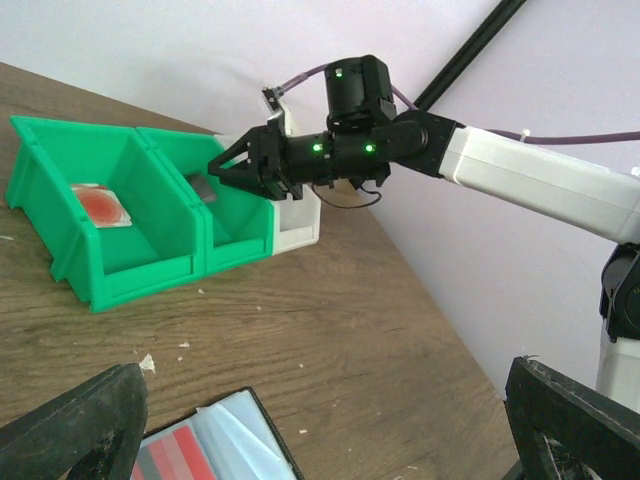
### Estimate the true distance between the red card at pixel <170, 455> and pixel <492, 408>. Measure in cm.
56.2

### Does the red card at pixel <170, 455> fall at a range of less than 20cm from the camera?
no

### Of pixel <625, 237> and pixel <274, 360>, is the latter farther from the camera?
yes

